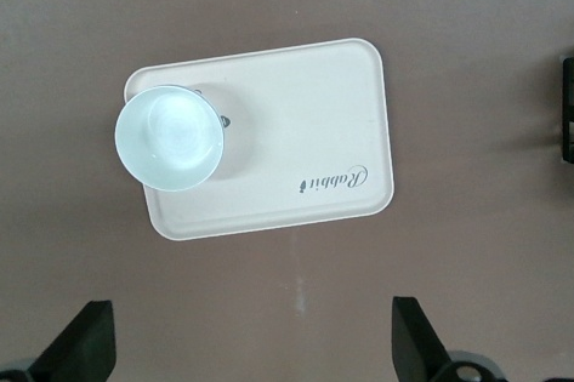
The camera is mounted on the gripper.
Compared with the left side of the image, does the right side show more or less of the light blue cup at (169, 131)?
Less.

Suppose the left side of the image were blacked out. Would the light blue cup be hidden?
Yes.

